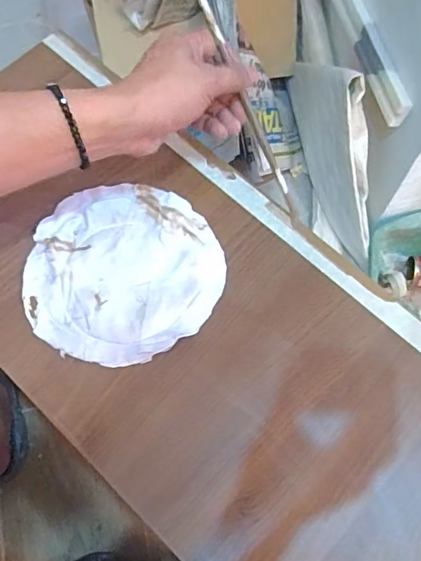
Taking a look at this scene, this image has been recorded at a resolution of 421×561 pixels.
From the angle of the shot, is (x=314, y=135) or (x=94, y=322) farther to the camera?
(x=314, y=135)

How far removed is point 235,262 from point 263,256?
0.03 m

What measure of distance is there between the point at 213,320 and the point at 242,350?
3.8cm

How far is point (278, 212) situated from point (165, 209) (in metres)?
0.12

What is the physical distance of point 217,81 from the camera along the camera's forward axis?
0.41 metres

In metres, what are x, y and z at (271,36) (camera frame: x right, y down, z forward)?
(0.105, -0.415, 0.856)

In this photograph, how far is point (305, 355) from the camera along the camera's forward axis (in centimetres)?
43.4

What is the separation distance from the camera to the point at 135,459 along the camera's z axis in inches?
15.84

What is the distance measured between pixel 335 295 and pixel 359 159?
1.074 ft

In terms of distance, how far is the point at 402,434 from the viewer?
404mm

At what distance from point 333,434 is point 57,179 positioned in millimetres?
364

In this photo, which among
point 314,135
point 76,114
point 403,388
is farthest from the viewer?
point 314,135

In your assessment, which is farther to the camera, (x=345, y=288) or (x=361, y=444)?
(x=345, y=288)

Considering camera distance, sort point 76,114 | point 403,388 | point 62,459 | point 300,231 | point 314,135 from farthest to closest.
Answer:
point 314,135 → point 62,459 → point 300,231 → point 403,388 → point 76,114

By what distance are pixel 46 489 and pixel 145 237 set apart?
0.46 metres

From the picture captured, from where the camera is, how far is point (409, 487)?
0.38 meters

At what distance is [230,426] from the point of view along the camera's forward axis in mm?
410

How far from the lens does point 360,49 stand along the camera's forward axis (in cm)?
71.2

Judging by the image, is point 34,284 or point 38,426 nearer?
point 34,284

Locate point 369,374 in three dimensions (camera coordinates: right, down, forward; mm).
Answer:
(144, 85, 424)

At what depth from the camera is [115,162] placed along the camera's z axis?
51.9cm

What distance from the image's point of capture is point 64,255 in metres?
0.47

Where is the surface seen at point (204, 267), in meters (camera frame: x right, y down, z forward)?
(-0.006, -0.011, 0.463)
